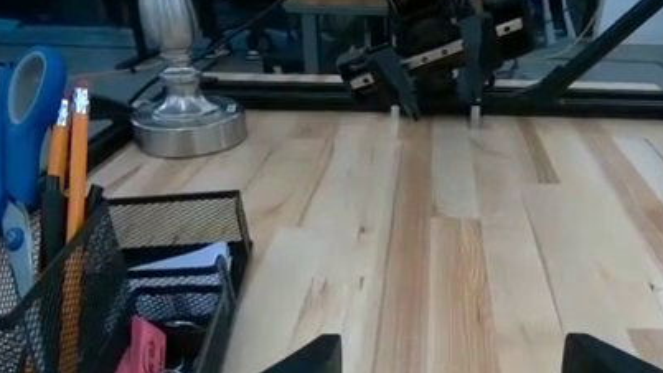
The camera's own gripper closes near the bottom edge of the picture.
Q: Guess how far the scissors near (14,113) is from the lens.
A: About 10.0in.
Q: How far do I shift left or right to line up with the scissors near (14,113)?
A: 7.9in to the left.
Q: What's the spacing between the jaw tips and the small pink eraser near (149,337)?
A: About 9.9in.
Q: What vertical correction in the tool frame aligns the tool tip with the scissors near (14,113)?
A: 1.5in up.
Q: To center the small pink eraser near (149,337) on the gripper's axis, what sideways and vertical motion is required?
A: 6.2in to the left, then 3.4in down.
